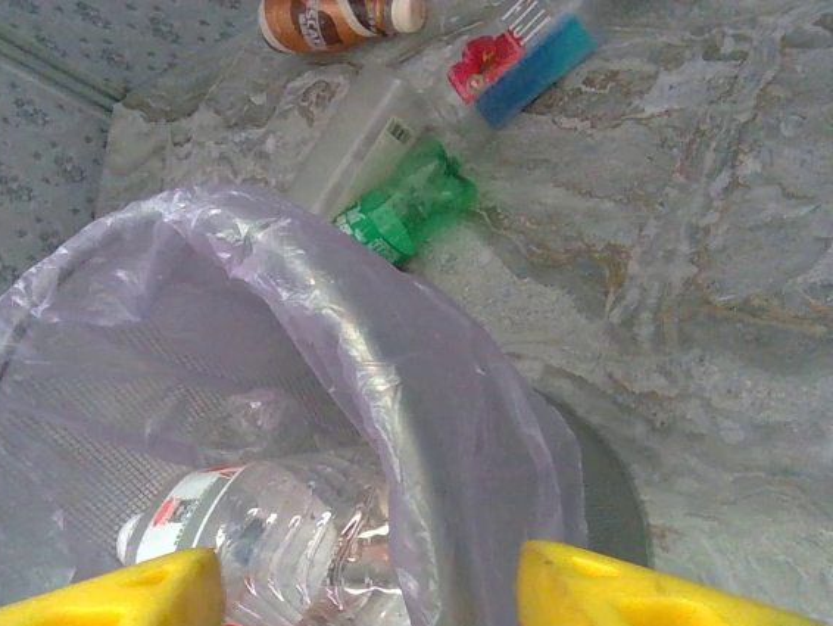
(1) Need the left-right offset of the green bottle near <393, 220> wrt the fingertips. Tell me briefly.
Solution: Measured left/right from the fingertips, the green bottle near <393, 220> sits 22 millimeters to the right.
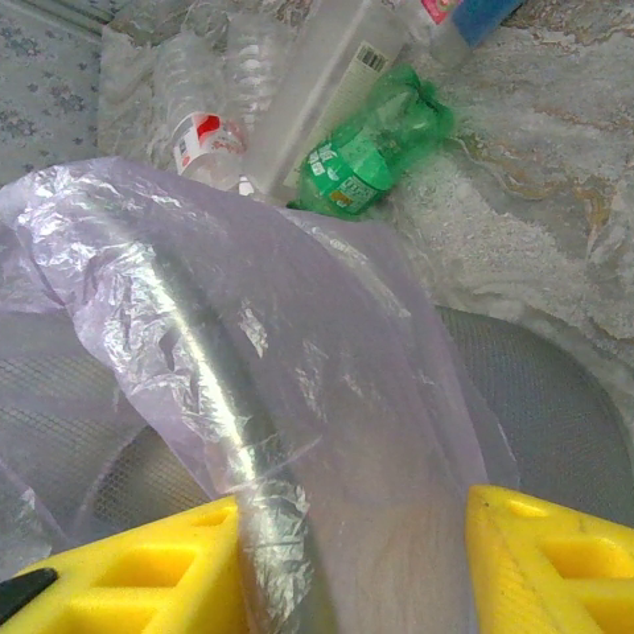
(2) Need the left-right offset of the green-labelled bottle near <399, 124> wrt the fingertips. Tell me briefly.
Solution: Measured left/right from the fingertips, the green-labelled bottle near <399, 124> sits 24 millimeters to the right.
